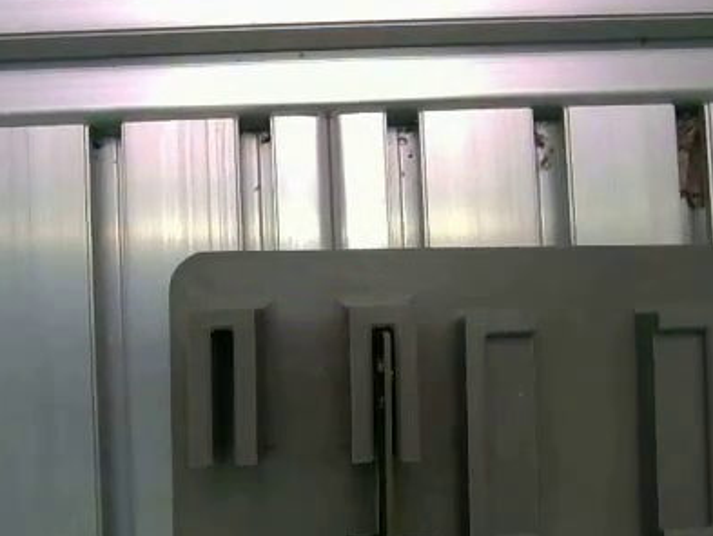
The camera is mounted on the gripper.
Going straight from the slot block located at x=360, y=387 to the grey fixture plate located at x=583, y=289 covers 6.4 cm.
From the lens, the slot block located at x=360, y=387 is about 16.9 cm away.
The vector from pixel x=218, y=382 to pixel x=557, y=438 has a length of 8.7 cm.
A string stretched from pixel x=267, y=524 to pixel x=394, y=122 would measure 11.1 cm.
